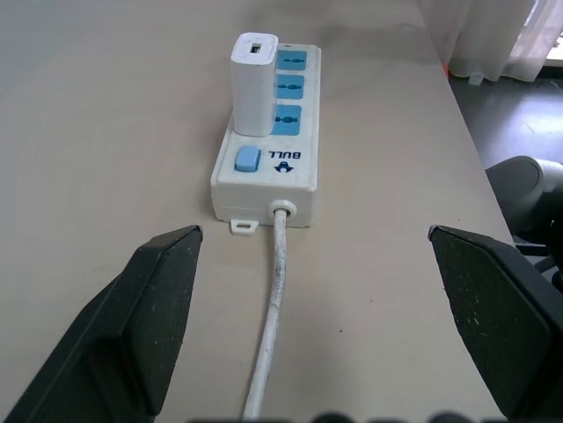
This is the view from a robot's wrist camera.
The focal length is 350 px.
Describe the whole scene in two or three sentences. A white power strip with blue sockets and a blue switch lies on a plain, pale tabletop, with a white adapter plugged into it and a cable running toward the camera. Two dark gripper fingers reach in from the lower left and lower right. Past the right edge of the table there is a dark floor, some pale curtain fabric and a dark rounded object.
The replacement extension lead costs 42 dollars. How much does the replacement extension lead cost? 42 dollars
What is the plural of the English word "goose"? Geese
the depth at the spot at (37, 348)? roughly 0.158 m
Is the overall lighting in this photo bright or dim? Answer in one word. Dim
